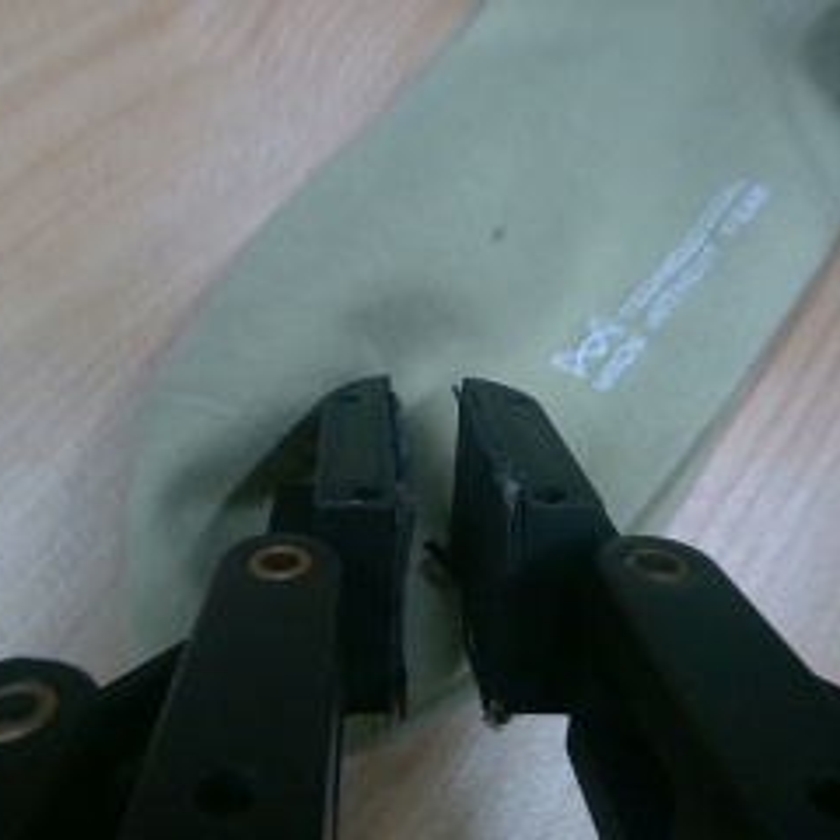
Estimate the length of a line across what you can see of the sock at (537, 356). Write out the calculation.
Actual span ~ 7.7 cm
Edges: (319, 168), (688, 485)
Span in pixels = sqrt((688 - 319)**2 + (485 - 168)**2) = 486 px
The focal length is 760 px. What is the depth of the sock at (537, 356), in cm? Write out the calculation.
Distance = focal length * actual span / span in pixels = 760 * 7.7 / 486 = 12.0 cm
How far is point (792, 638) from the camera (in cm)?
11.6
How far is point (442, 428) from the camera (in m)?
0.103
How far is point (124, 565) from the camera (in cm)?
10.1
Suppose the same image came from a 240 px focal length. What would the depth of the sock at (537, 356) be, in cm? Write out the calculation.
Distance = focal length * actual span / span in pixels = 240 * 7.7 / 486 = 3.8 cm
